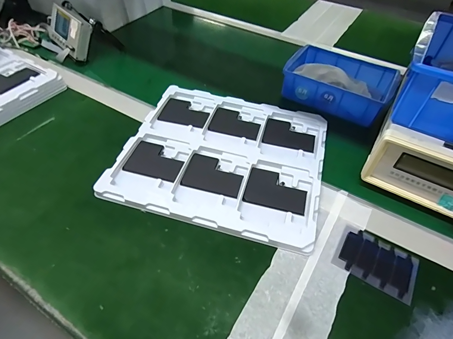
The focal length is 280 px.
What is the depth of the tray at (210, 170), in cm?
47.1
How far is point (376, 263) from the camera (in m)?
0.36
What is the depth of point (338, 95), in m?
0.54
